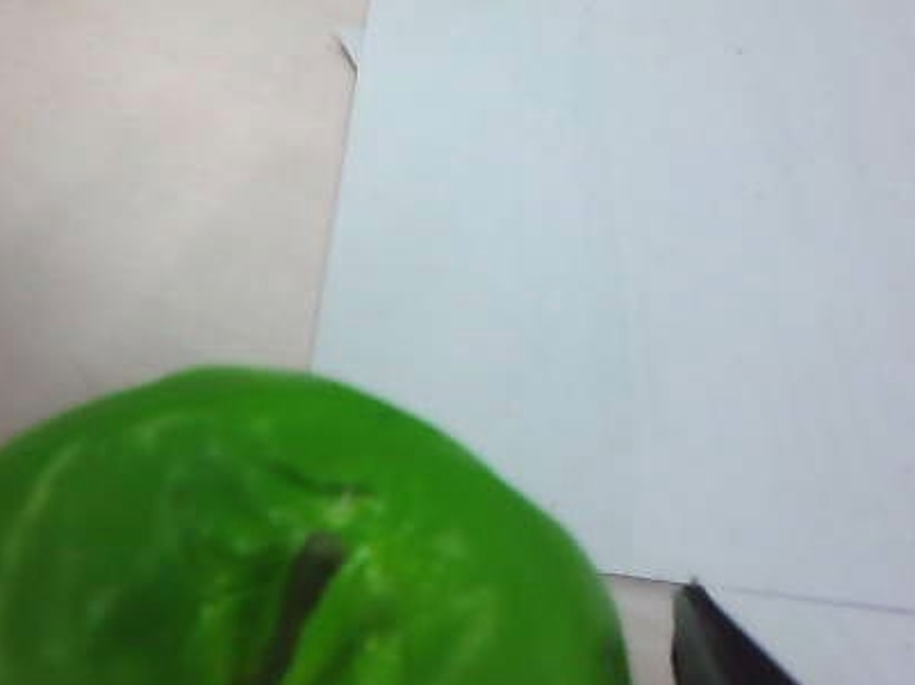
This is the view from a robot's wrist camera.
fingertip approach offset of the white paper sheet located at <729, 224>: 11.8 centimeters
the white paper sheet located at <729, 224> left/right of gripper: right
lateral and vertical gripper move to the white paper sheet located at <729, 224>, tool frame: 8.3 centimeters to the right and 3.4 centimeters down
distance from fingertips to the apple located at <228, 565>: 1.0 centimeters
